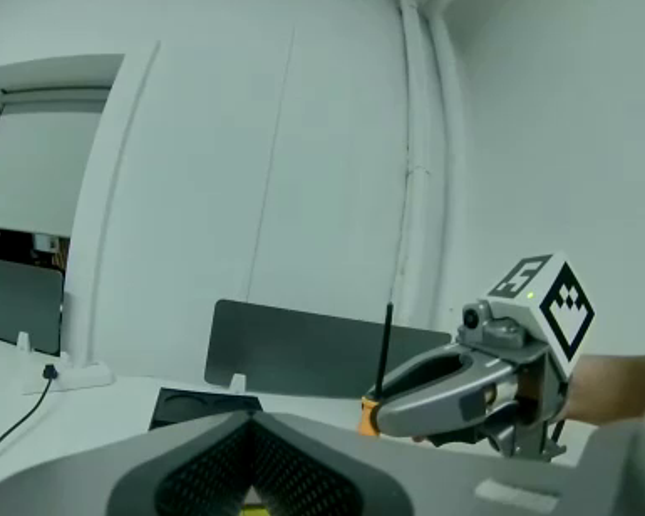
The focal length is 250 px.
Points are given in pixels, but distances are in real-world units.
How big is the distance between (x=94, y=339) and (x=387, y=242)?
102.9 centimetres

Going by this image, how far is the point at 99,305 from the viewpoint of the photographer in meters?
0.539

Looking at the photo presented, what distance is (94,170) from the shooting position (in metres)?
0.536

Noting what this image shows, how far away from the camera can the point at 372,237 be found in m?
0.911

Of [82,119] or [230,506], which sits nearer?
[230,506]

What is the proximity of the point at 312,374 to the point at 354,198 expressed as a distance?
1.929 feet

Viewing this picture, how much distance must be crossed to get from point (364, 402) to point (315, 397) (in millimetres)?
589

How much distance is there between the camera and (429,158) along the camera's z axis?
3.073 ft

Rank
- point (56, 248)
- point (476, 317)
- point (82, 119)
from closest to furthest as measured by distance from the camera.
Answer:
point (476, 317) → point (56, 248) → point (82, 119)

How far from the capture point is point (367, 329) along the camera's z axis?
0.733 m

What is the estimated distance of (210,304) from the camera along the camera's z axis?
2.225 feet

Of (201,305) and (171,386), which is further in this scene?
(201,305)

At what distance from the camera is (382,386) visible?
196mm

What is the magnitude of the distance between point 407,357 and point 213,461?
834 mm

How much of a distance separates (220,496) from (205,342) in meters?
0.700

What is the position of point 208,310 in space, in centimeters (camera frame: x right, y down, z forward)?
(-32.9, 15.4, 67.5)

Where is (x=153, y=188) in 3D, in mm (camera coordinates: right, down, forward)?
(-486, -223, 630)

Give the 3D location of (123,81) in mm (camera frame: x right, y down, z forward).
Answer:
(-599, -618, 580)

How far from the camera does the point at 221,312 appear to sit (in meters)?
0.583

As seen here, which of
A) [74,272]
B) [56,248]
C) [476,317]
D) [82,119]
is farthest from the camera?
[82,119]

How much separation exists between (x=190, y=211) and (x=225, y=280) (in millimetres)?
234

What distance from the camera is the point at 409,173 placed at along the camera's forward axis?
37.85 inches

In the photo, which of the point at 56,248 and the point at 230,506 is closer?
the point at 230,506
